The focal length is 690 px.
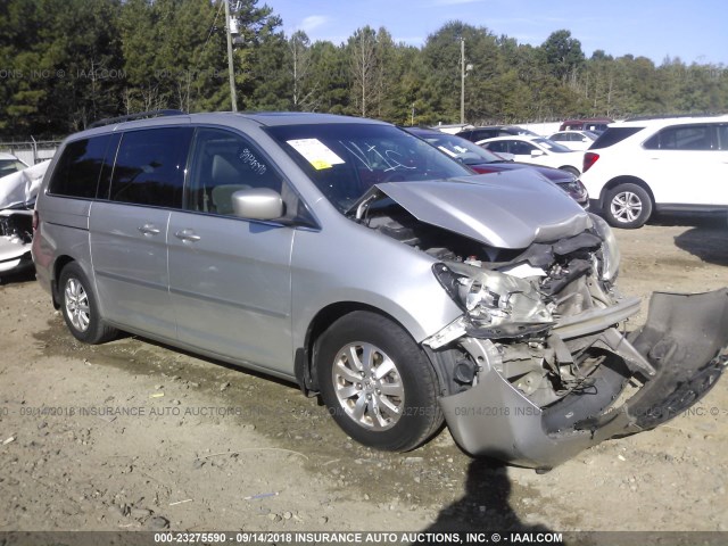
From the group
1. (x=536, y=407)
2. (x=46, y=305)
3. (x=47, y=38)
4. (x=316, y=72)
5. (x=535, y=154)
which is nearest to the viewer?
(x=536, y=407)

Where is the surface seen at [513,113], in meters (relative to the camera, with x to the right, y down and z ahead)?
(15.27, -16.32, 70.00)

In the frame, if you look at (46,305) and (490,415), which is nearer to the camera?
(490,415)

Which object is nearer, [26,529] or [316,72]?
[26,529]

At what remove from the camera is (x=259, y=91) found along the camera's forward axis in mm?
46344

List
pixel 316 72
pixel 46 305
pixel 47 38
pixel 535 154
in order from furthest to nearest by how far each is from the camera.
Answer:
pixel 316 72 → pixel 47 38 → pixel 535 154 → pixel 46 305

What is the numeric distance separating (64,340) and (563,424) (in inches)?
184

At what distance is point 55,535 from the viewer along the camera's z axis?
323cm

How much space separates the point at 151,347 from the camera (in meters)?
5.95

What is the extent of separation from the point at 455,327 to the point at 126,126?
340cm

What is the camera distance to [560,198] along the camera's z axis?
4289 millimetres

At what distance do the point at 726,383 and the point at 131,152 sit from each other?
4577 mm

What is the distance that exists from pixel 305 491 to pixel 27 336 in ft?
13.6

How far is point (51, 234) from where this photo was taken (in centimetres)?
594

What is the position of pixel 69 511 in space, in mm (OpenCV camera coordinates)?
(-1469, 1191, 3426)

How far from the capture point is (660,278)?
7.74 metres

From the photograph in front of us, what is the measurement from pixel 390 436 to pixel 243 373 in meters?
1.83

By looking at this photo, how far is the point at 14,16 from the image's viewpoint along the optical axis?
124 feet

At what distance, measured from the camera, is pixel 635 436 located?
13.0 ft

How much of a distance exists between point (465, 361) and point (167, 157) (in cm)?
271

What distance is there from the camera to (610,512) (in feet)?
10.6

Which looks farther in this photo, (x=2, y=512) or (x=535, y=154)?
(x=535, y=154)

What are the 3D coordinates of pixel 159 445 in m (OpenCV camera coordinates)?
(-1.23, 1.04, 4.13)
